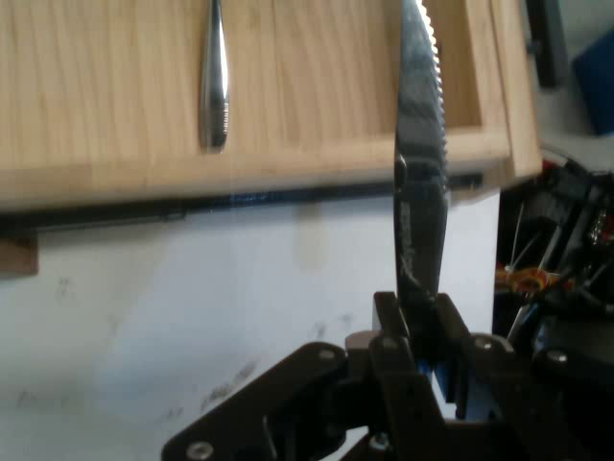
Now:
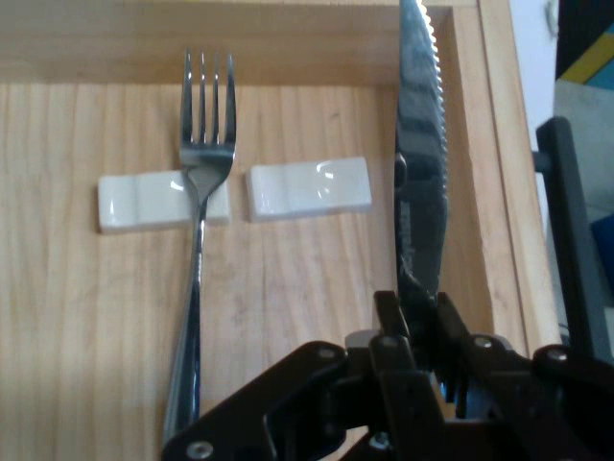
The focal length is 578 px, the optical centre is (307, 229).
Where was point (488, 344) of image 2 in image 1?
on the gripper
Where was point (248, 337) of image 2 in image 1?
[262, 39]
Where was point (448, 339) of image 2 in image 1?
on the gripper
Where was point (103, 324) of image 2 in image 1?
[140, 27]
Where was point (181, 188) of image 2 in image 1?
out of view
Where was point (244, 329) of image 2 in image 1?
[258, 33]
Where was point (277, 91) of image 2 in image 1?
out of view
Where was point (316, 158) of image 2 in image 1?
out of view
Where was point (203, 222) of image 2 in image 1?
out of view
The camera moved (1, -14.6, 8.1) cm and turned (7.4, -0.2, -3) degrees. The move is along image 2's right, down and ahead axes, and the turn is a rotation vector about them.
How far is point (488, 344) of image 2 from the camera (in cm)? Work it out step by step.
In image 1: it moves with the camera, so can't triangulate
Depth by eye ~ 14.1 cm
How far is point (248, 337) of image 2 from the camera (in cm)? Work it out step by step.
In image 1: (262, 39)
Lens distortion: small
Corrected for the turn = (262, 39) rotated by (-7.4, 0.2, 3) degrees = (273, 117)
Shift in y = 117 - 337 = -220 px
Pixels from centre = 117 - 229 = -112 px
Depth = (focal length * move down - pixels from centre * move ahead) / shift = (578 * (-14.6) - (-112) * 8.1) / (-220) = (-8438.8 - (-907.2)) / (-220) = -7531.6 / (-220) = 34.2 cm
